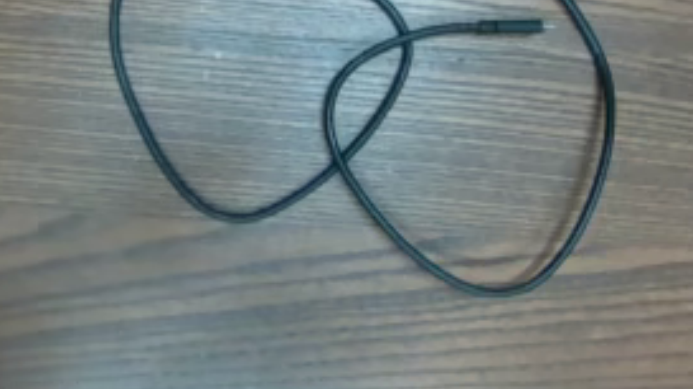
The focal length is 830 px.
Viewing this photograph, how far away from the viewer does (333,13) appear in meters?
0.390

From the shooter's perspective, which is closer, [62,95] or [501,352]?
[62,95]

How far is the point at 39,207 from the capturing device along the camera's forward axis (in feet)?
1.248

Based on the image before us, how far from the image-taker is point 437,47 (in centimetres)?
39.8

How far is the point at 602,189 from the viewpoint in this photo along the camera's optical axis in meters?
0.415

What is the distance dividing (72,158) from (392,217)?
155 mm

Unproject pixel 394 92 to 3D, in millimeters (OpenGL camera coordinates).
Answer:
(22, 48, -396)

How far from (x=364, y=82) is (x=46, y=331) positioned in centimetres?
19.3

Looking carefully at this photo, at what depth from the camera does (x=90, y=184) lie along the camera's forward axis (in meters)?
0.383

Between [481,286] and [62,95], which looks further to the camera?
[481,286]

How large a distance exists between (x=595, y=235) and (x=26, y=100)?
0.926 ft

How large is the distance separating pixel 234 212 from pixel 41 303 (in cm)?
10.2

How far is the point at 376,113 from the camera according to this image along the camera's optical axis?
39.6cm

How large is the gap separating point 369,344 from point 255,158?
10.7 centimetres

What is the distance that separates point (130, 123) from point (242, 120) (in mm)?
53

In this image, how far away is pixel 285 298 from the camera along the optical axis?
0.400m

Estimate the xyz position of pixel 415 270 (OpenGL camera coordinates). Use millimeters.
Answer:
(32, -37, -407)

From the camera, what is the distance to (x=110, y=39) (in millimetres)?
377

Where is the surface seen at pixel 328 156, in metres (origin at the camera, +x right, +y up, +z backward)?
(-0.009, 0.018, -0.396)

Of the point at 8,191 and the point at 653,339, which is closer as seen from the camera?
the point at 8,191

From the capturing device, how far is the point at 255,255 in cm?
39.6
